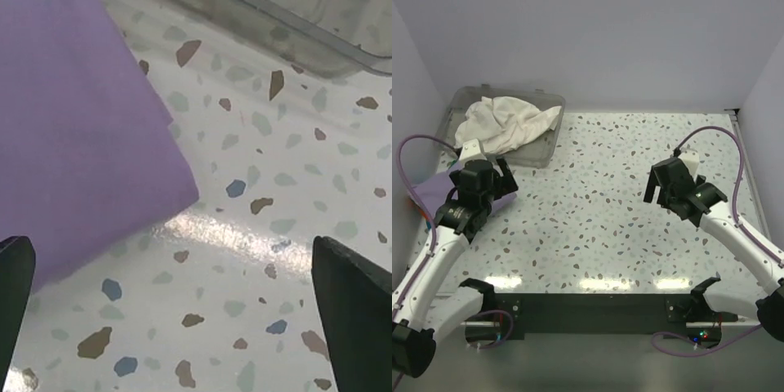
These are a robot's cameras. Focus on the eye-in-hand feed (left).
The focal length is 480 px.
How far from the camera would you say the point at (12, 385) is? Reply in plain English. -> The distance between the lens and the point at (12, 385) is 0.313 m.
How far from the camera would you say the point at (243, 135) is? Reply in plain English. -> The distance between the lens and the point at (243, 135) is 0.364 m.
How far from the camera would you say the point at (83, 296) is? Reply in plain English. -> The distance between the lens and the point at (83, 296) is 0.328 m.
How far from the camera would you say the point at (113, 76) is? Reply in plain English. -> The distance between the lens and the point at (113, 76) is 0.281 m.
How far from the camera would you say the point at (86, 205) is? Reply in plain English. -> The distance between the lens and the point at (86, 205) is 0.272 m.
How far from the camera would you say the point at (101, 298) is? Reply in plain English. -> The distance between the lens and the point at (101, 298) is 0.330 m.
